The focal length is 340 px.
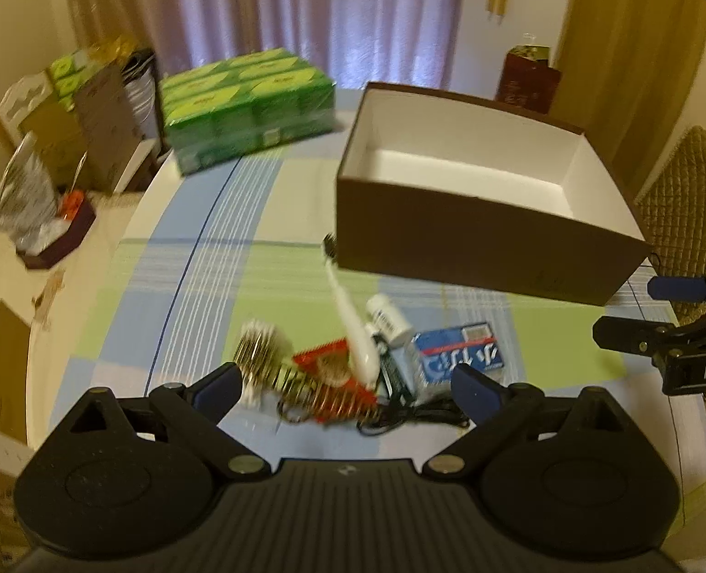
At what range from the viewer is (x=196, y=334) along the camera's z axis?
1.020ft

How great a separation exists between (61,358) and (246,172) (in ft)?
1.942

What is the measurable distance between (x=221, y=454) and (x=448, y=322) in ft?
0.968

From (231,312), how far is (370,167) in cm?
28.5

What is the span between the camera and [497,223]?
0.278m

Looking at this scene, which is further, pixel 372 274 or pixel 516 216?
pixel 372 274

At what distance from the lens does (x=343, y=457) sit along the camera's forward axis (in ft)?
0.823

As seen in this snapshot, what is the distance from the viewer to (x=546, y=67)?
1.359ft

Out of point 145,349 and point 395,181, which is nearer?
point 145,349

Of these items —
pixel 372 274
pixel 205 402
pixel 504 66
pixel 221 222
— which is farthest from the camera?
pixel 504 66

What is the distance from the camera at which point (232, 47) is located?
113.6 cm

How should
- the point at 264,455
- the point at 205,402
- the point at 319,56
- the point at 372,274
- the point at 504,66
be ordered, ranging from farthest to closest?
the point at 319,56
the point at 504,66
the point at 372,274
the point at 264,455
the point at 205,402

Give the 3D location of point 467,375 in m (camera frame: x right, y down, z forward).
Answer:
(0.042, 0.033, 0.118)

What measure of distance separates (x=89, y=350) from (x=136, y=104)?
4.265ft

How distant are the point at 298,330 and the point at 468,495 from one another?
279mm

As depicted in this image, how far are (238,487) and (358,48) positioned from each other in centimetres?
161.0

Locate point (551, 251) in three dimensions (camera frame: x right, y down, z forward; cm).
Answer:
(19.3, -3.4, 29.1)

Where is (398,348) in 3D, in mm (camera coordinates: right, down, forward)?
(42, 57, 312)

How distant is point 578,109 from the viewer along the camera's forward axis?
621 mm

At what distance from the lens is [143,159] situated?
1.097 meters

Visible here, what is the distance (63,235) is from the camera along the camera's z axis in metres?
0.677

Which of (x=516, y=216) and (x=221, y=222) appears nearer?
(x=516, y=216)

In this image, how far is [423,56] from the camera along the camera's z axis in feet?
4.089
